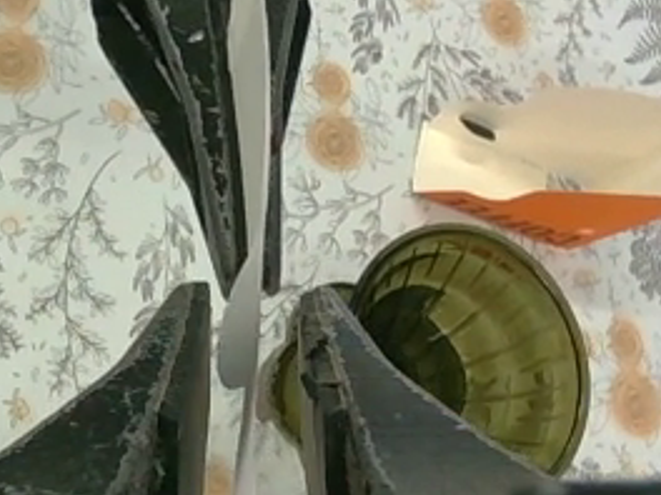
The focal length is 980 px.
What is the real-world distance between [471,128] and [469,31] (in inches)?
3.57

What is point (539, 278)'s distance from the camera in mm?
385

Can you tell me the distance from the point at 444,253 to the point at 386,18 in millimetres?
322

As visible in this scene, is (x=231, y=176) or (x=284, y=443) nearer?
(x=231, y=176)

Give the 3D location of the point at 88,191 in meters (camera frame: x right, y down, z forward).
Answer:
(-0.133, -0.031, 0.533)

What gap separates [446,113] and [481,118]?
23mm

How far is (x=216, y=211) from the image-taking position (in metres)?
0.19

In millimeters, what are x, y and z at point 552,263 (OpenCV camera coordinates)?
(146, 10, 663)

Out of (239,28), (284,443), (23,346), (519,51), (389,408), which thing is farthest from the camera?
(519,51)

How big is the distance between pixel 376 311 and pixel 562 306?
71 millimetres

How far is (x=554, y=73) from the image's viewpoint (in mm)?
716

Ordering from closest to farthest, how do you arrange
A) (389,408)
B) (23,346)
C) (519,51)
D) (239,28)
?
1. (389,408)
2. (239,28)
3. (23,346)
4. (519,51)

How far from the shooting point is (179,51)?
0.18 m

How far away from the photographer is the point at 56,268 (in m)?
0.51

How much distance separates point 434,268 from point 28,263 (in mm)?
233

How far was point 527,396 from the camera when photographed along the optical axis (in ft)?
1.30

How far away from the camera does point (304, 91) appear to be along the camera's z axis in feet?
2.02

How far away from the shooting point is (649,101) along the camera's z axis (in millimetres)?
572

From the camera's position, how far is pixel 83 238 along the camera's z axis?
1.724 ft

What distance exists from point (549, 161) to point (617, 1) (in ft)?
0.61

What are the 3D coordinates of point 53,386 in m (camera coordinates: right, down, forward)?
(-0.142, 0.071, 0.497)
